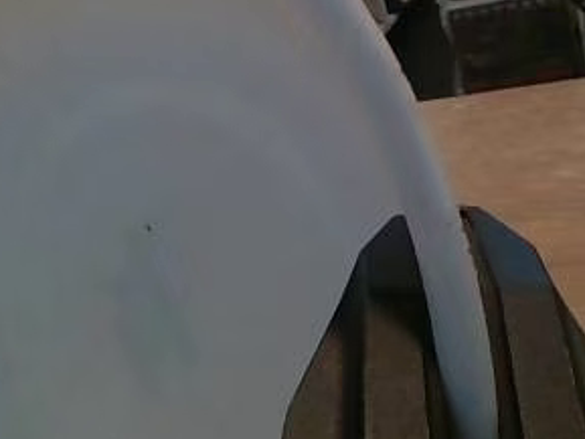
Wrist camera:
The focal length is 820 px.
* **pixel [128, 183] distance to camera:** 0.137 m
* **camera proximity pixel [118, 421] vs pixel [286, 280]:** pixel [286, 280]
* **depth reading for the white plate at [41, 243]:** 0.150 m
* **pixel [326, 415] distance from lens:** 0.073 m
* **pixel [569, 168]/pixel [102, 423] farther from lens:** pixel [569, 168]
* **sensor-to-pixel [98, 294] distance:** 0.146 m
